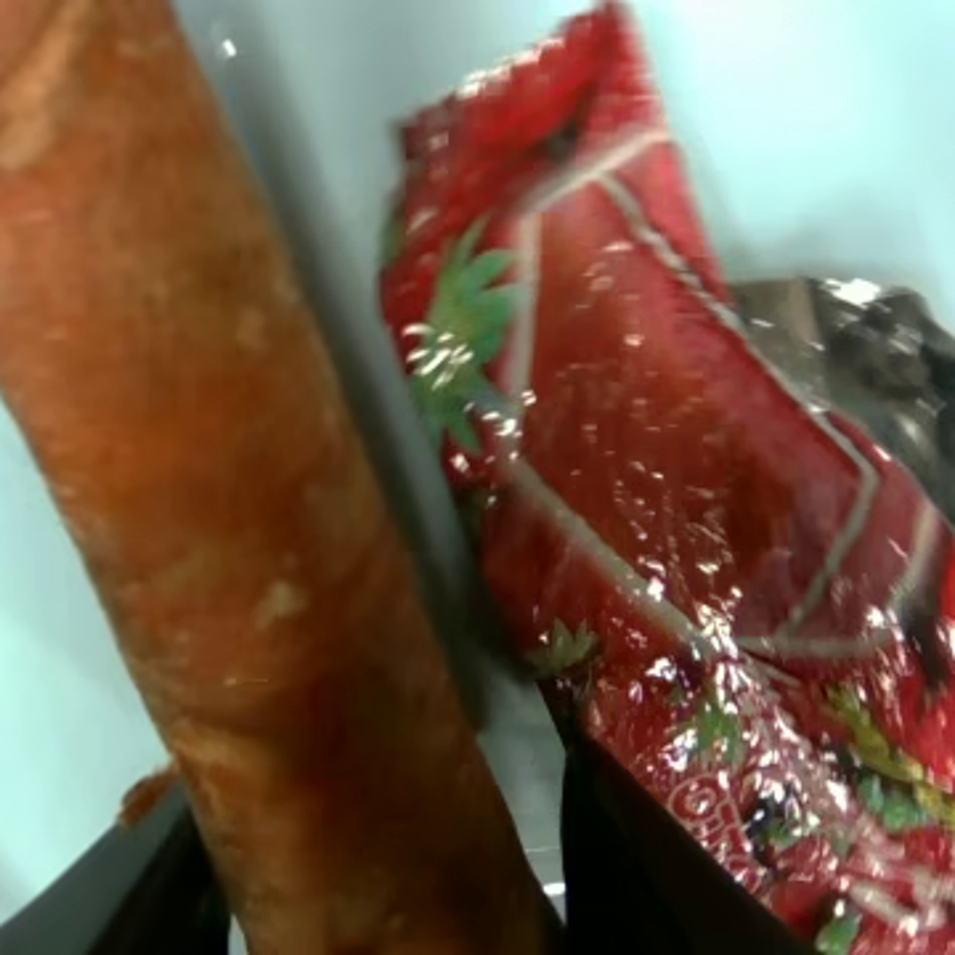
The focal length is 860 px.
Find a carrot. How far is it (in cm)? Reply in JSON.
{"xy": [30, 102], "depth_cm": 6.0}
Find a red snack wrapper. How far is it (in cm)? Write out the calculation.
Location: (757, 624)
Edge pixels: (536, 668), (880, 451)
Span in pixels = √((880 - 536)² + (668 - 451)²) = 407 px
Actual span ≈ 4.3 cm
Depth = focal length × actual span / span in pixels = 860 × 4.3 / 407 = 9.1 cm
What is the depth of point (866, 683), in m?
0.092
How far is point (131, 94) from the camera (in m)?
0.063
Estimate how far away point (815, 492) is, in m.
0.088
